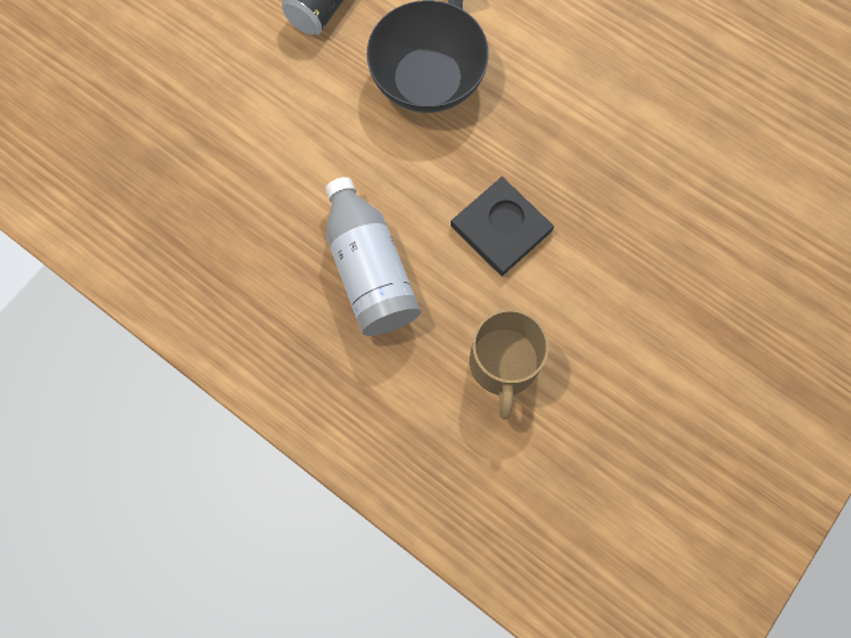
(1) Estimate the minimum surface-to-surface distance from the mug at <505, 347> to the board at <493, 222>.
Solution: 56 mm.
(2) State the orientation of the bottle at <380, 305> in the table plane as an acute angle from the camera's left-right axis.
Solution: 69°.
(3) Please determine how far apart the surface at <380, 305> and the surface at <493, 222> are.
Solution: 168 mm.
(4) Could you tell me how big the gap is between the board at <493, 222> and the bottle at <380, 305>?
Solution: 68 mm.
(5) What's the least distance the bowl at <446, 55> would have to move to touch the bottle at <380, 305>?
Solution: 98 mm.
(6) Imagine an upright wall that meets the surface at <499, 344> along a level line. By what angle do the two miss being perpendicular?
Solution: 0°.
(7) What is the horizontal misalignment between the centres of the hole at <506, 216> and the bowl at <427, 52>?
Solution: 195 mm.
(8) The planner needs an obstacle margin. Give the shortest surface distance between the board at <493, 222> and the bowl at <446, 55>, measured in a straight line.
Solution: 90 mm.
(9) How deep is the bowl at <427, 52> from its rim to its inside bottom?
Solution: 47 mm.
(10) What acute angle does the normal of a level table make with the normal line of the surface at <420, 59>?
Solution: 0°.
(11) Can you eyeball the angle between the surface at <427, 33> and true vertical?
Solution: 43°.
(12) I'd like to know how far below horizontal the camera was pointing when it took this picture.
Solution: 74°.
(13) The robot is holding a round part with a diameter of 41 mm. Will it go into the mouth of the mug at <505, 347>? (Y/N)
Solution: Y.
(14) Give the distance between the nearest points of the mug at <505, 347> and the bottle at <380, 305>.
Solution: 60 mm.
